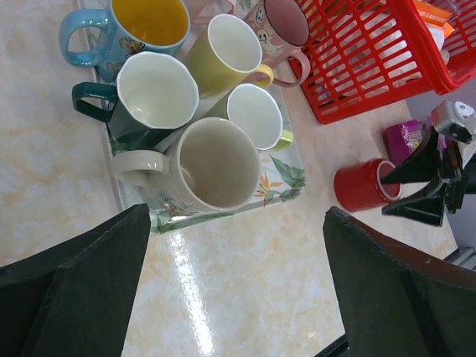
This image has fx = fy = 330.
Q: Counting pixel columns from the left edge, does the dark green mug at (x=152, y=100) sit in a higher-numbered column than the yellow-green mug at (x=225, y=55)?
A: No
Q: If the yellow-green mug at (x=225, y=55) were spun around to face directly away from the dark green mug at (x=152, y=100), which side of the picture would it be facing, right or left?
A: Right
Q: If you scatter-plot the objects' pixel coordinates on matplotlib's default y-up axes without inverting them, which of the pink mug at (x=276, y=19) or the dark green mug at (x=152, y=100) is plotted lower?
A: The pink mug
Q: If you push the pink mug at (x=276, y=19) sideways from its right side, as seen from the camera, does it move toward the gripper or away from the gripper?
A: Toward the gripper
